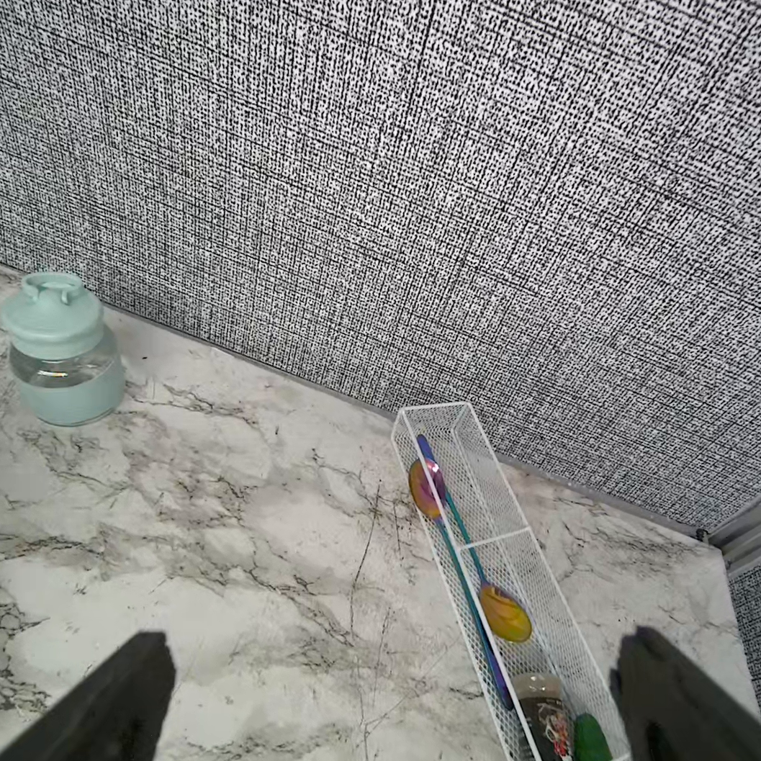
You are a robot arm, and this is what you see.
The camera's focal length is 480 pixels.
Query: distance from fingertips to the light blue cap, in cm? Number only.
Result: 40.5
